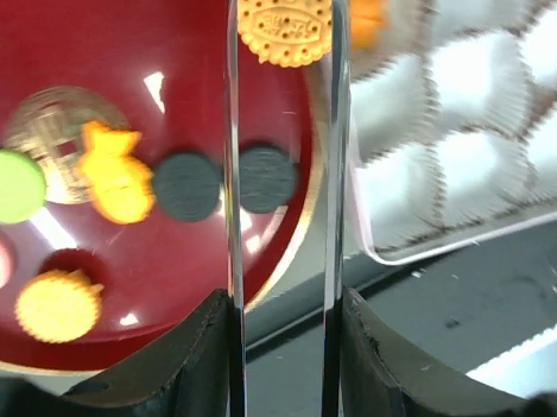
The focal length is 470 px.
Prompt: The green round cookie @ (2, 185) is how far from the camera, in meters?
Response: 0.275 meters

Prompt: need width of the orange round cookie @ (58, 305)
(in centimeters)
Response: 5.1 centimeters

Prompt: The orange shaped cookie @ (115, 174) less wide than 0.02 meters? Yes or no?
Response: no

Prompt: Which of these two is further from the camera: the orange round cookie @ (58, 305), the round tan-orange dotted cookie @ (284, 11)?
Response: the orange round cookie

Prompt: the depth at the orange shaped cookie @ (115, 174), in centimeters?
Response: 27.7 centimeters

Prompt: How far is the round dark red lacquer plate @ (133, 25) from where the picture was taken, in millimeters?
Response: 264 millimeters

